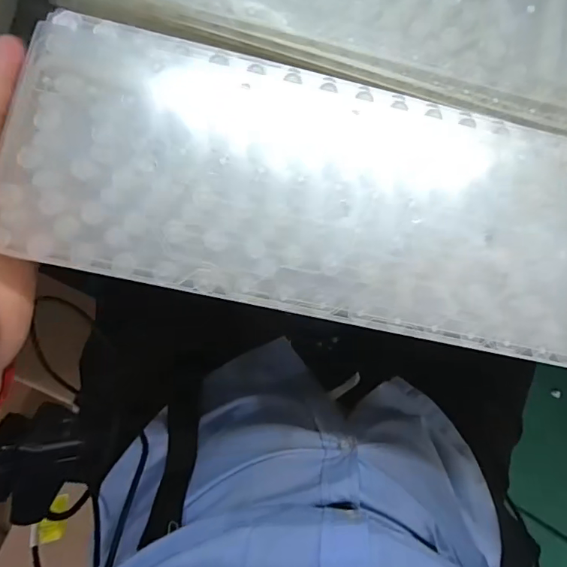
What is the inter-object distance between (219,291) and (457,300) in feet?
0.386

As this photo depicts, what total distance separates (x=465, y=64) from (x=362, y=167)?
100 mm

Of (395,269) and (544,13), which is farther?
(544,13)

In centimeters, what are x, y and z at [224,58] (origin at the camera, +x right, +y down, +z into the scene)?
(-2.8, -11.5, 23.2)

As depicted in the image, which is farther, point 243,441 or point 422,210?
point 243,441

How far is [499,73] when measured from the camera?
252 mm

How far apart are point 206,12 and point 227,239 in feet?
0.434

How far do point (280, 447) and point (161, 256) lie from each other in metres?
0.228

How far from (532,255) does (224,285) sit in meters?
0.156

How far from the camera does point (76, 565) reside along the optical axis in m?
0.508

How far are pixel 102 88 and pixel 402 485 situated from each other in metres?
0.341

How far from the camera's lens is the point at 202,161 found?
0.228 meters

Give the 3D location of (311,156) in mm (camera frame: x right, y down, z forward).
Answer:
(16, -65, 228)

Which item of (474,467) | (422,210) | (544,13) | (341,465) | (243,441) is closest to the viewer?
(422,210)

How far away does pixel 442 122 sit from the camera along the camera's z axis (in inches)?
8.97

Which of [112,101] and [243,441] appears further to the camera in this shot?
[243,441]

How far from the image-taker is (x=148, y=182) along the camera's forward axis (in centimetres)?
22.9

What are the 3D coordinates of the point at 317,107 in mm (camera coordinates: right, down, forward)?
(19, -91, 230)

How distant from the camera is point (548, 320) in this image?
22.3cm

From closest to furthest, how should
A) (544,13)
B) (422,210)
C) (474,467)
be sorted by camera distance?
(422,210), (544,13), (474,467)

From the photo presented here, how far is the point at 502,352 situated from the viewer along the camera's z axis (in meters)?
0.222

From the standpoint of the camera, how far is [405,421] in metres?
0.431

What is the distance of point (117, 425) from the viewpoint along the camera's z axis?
532 mm
